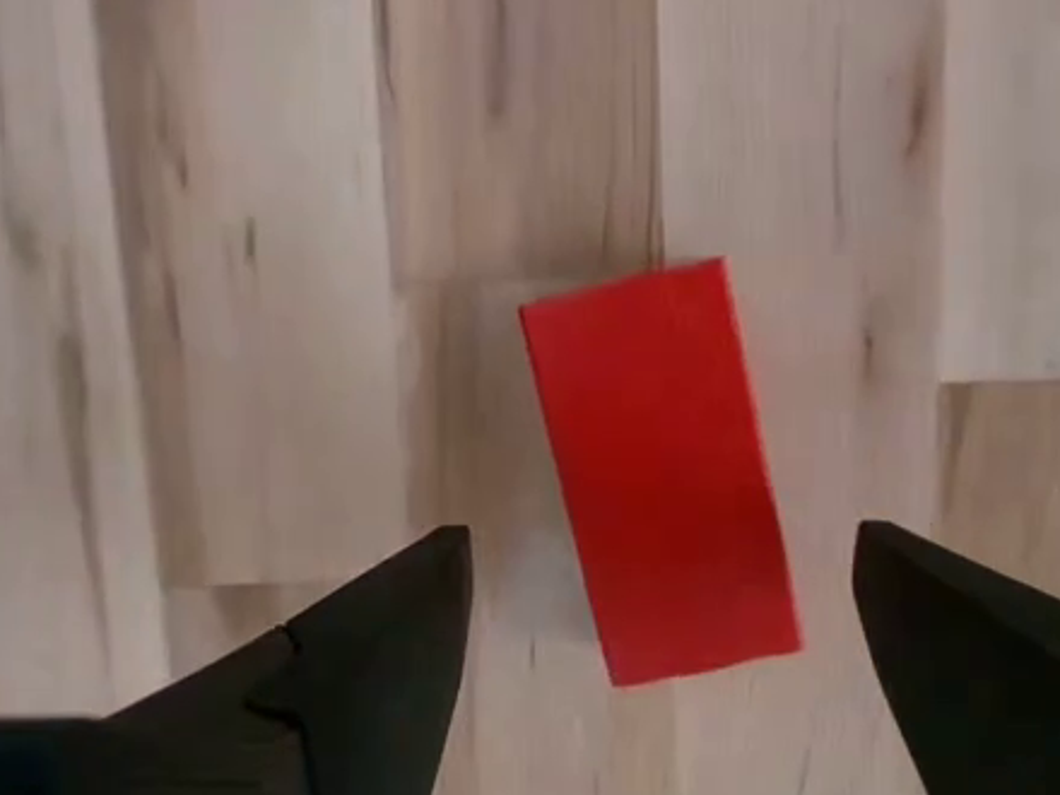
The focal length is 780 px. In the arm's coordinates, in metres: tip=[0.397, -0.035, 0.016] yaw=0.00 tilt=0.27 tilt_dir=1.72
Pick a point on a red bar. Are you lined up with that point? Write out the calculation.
Red bar: pixel (658, 470)
Where the gripper would land: (674, 546)
Error right in the picture ≈ -0.003 m
Error up in the picture ≈ 0.011 m
Picture right, in the arm's axes = (cos(yaw), sin(yaw)) = (cos(0.00), sin(0.00)) = (1.000, 0.000)
Picture up, in the arm's axes = (-sin(yaw), cos(yaw)) = (0.000, 1.000)
Move = error right × picture right + error up × picture up = -0.003 × (1.000, 0.000) + 0.011 × (0.000, 1.000) = (-0.003, 0.011) m
Target = tip + move = (0.397, -0.035) + (-0.003, 0.011) = (0.394, -0.024) m
Distance to move = √((-0.003)² + 0.011²) = 0.011 m
Lined up (within 0.02 m)? 0.011 < 0.02, so yes
